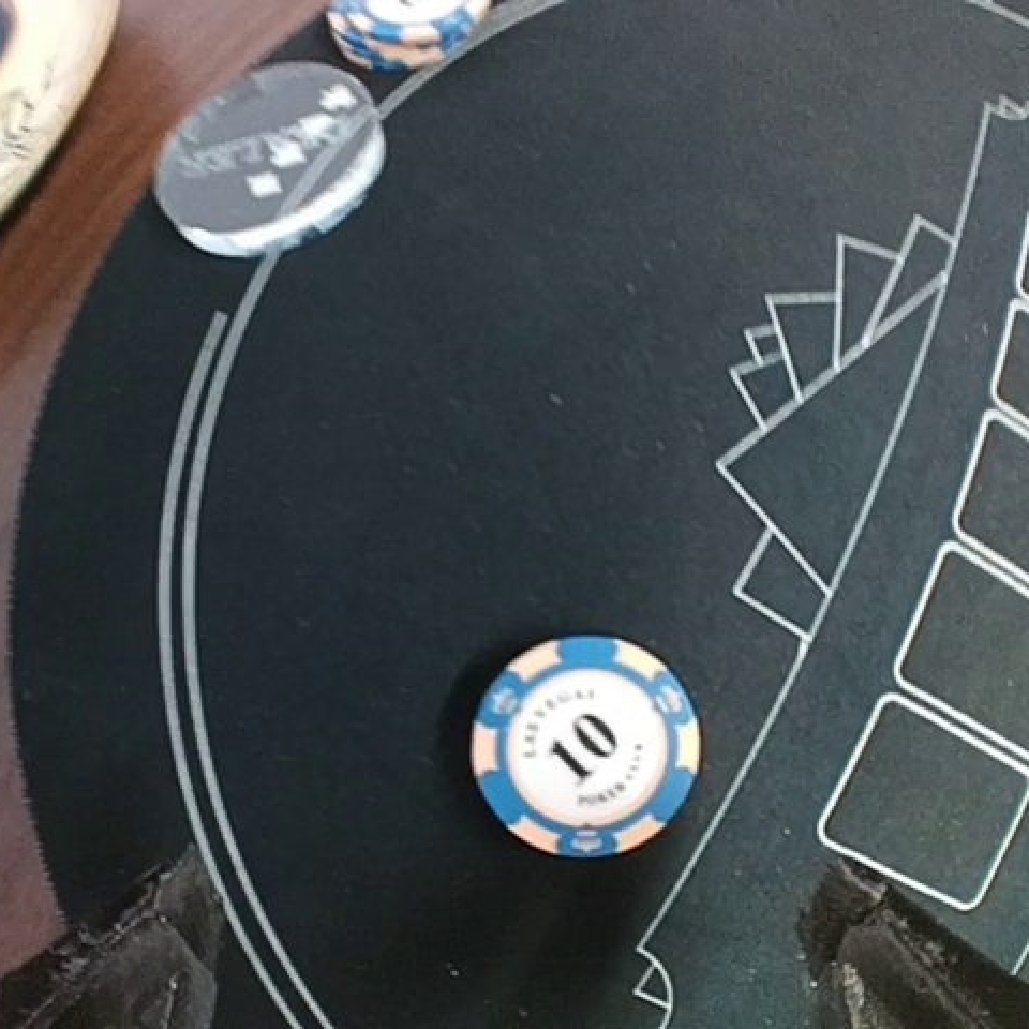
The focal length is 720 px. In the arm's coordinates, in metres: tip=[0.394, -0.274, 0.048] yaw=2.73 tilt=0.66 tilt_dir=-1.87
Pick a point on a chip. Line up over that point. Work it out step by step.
Chip: pixel (586, 727)
Spot straight below the gripper: (527, 859)
Offset right in the image: about 0.012 m
Offset up in the image: about 0.026 m
Image right, in the arm's axes = (cos(yaw), sin(yaw)) = (cos(2.73), sin(2.73)) = (-0.916, 0.400)
Image up, in the arm's axes = (-sin(yaw), cos(yaw)) = (-0.400, -0.916)
Move = offset right * image right + offset up * image up = 0.012 * (-0.916, 0.400) + 0.026 * (-0.400, -0.916) = (-0.021, -0.019) m
New position = tip + move = (0.394, -0.274) + (-0.021, -0.019) = (0.373, -0.293) m
Length of the move = sqrt((-0.021)^2 + (-0.019)^2) = 0.028 m
Lined up before the move (within 0.02 m)? 0.028 >= 0.02, so no
